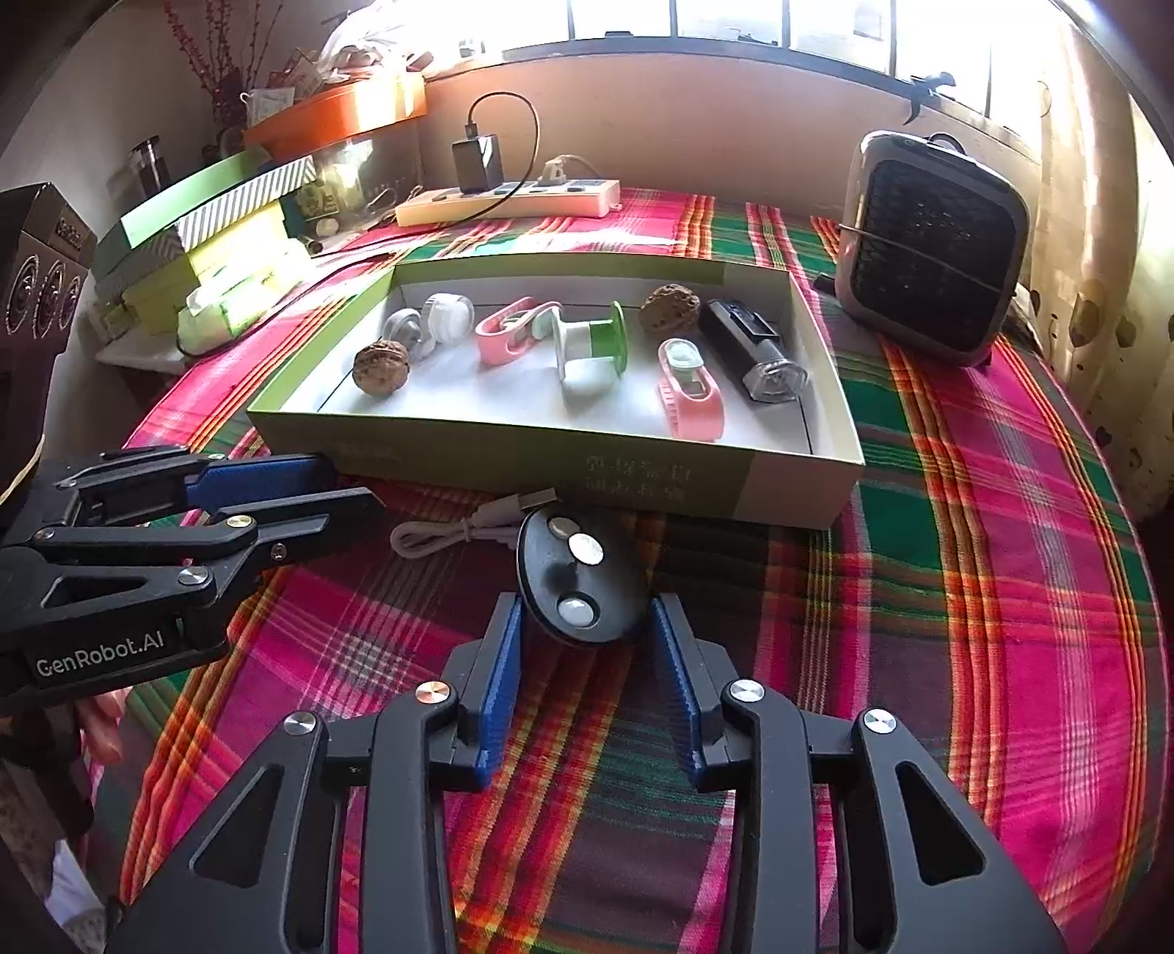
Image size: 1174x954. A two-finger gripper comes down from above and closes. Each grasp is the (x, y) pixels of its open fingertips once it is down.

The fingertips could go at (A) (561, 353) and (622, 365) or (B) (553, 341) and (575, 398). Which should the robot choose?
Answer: B

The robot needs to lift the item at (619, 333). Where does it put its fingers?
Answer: [[515, 368], [660, 360]]

